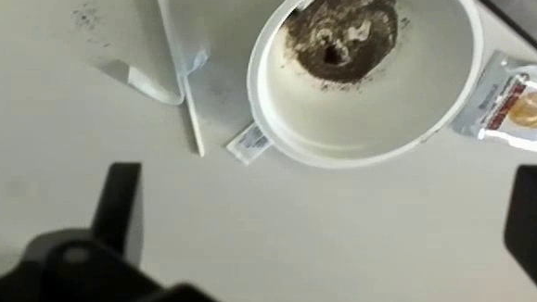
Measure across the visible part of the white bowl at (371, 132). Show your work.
Real size ≈ 15.2 cm
Edge pixels: (257, 126), (468, 0)
Size in pixels = √((468 - 257)² + (126 - 0)²) = 246 px
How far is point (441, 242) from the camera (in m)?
0.61
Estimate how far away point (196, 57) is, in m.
0.48
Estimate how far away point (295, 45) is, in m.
0.48
